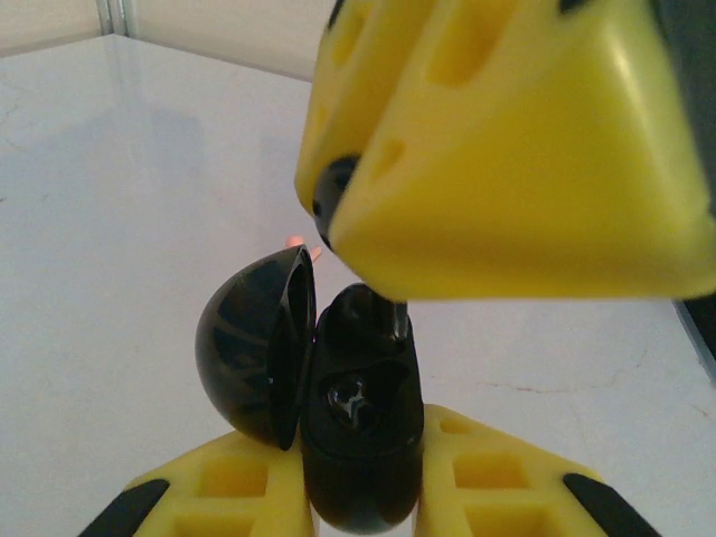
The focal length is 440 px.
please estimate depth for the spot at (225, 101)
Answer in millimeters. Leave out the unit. 507
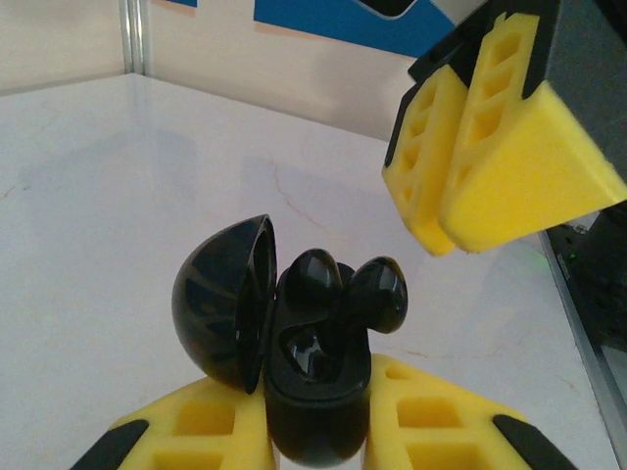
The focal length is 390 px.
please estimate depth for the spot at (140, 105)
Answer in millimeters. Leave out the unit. 579
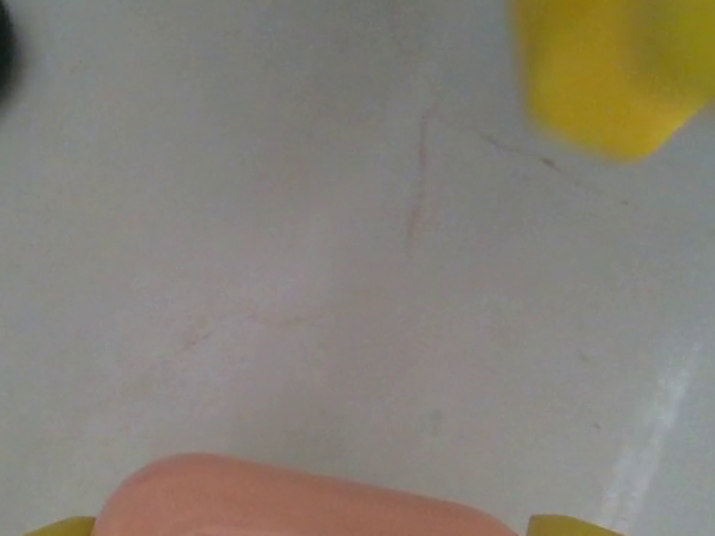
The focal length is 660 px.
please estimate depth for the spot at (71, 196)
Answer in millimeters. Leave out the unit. 169
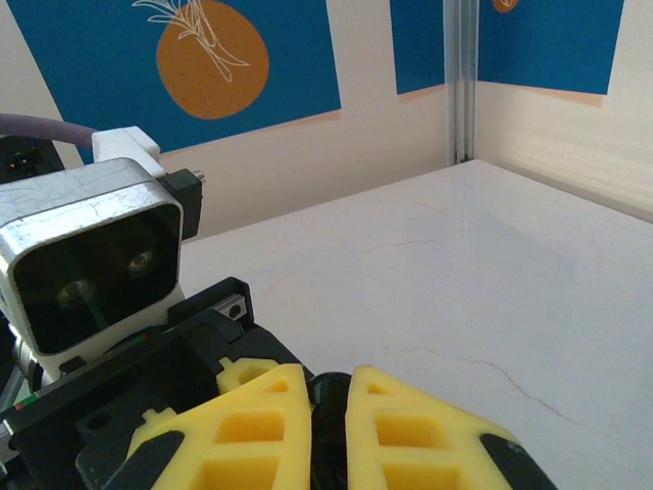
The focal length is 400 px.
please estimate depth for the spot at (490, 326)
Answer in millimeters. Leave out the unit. 366
